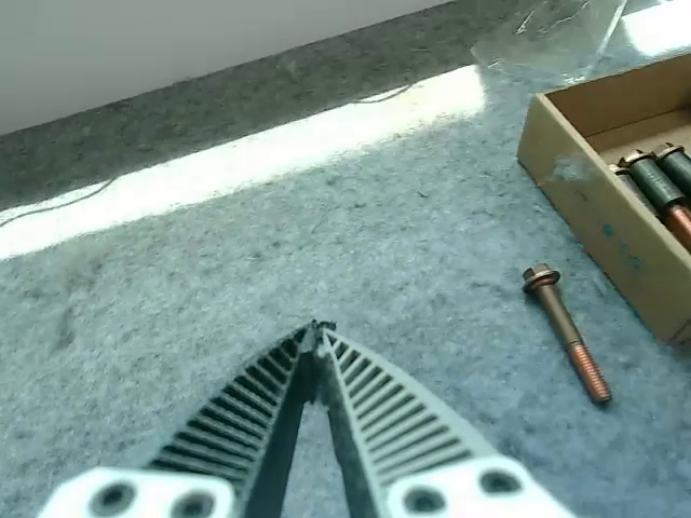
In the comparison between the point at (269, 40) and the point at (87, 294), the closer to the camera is the point at (87, 294).
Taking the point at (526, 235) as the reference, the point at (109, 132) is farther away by 10 centimetres.
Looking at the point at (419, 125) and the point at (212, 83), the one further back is the point at (212, 83).
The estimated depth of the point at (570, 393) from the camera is 24 centimetres.
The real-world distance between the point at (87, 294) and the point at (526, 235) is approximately 27 centimetres.
